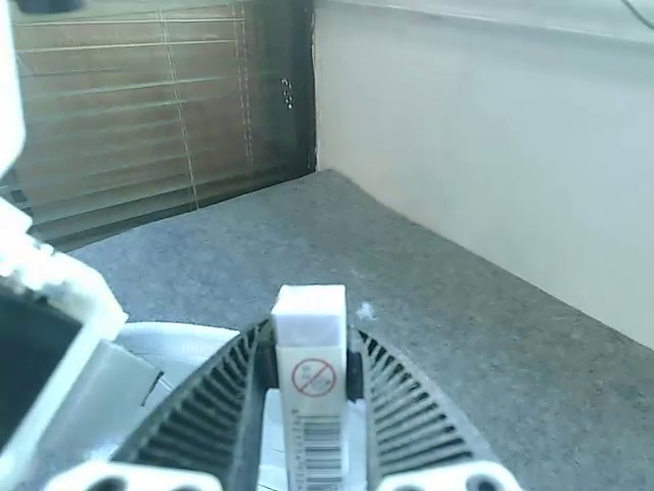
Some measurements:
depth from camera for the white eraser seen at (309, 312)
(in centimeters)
11.1 centimetres or so.
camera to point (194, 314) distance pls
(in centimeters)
The depth is 43.5 centimetres.
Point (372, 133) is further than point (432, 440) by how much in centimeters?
About 50.0 centimetres further away.
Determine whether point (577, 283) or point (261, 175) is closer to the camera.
Point (577, 283), by the look of it.
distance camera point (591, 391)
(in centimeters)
The camera is 36.5 centimetres from point (591, 391).
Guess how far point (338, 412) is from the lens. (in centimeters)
12.0 centimetres.
